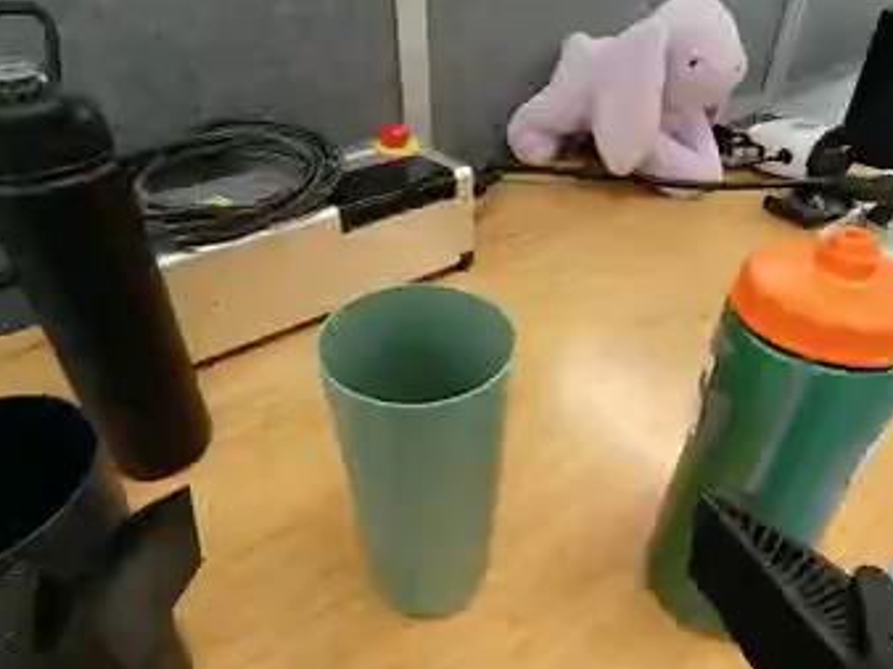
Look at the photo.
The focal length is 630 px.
Prompt: Could a parallel gripper set to 3.4 centimetres close around the green cup @ 413,360?
Response: no

Prompt: How long is it, the green cup @ 413,360, in centimeters?
Response: 17.3

